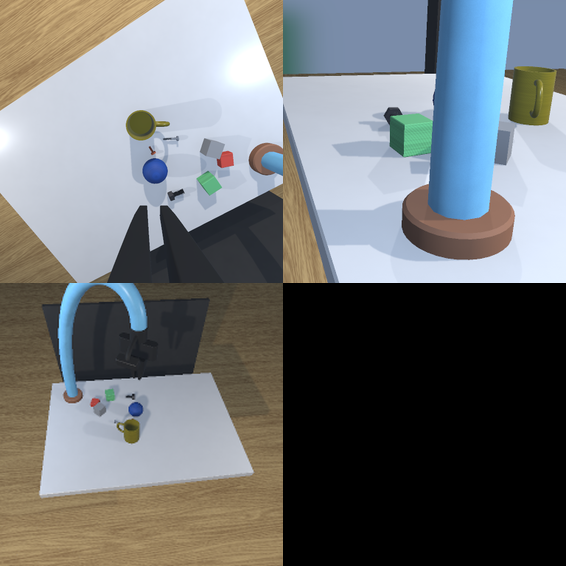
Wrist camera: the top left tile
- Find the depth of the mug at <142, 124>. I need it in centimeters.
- 40.4 centimeters
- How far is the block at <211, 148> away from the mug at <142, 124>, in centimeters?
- 18.8 centimeters
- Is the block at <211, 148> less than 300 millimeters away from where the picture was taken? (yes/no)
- No
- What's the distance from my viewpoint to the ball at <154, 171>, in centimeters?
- 36.6 centimeters
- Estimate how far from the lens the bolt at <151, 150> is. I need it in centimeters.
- 41.3 centimeters
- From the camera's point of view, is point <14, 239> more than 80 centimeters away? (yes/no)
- Yes
